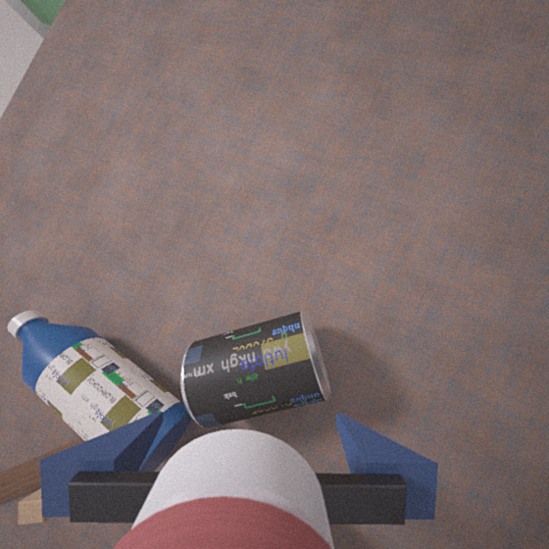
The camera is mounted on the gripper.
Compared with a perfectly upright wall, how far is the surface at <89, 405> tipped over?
77 degrees
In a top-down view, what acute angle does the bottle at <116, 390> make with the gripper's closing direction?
31 degrees
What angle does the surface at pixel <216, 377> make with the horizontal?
8 degrees
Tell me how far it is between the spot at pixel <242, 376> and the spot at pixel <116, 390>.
0.122 m
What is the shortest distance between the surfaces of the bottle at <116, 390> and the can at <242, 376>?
0.021 m
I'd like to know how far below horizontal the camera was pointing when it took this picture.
76 degrees
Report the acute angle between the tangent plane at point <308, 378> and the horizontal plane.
19 degrees
